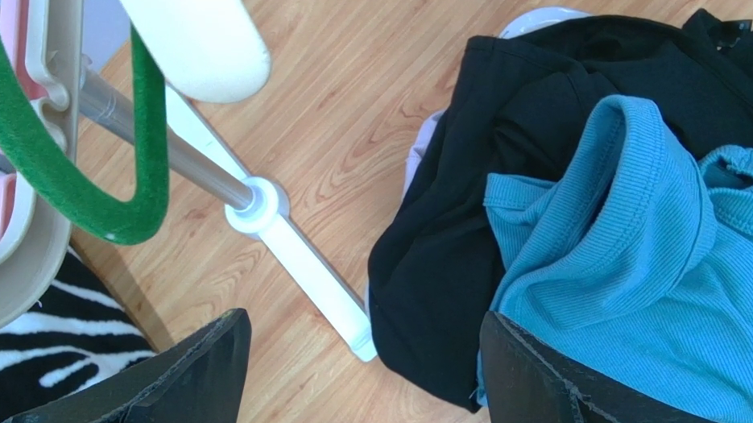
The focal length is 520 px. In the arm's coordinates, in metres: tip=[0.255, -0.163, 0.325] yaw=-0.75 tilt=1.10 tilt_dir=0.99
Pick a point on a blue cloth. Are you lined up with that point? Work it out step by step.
Blue cloth: at (691, 266)
Where the gripper would land if lowered vertically: (458, 347)
Error right in the image ≈ 0.117 m
Error up in the image ≈ 0.035 m
Image right, in the arm's axes = (cos(yaw), sin(yaw)) = (cos(-0.75), sin(-0.75)) = (0.732, -0.682)
Image up, in the arm's axes = (-sin(yaw), cos(yaw)) = (0.682, 0.732)
Move = error right * image right + error up * image up = 0.117 * (0.732, -0.682) + 0.035 * (0.682, 0.732) = (0.110, -0.054) m
New position = tip + move = (0.255, -0.163) + (0.110, -0.054) = (0.365, -0.217) m
Distance to move = sqrt(0.110^2 + (-0.054)^2) = 0.123 m
Lined up (within 0.02 m)? 0.123 >= 0.02, so no
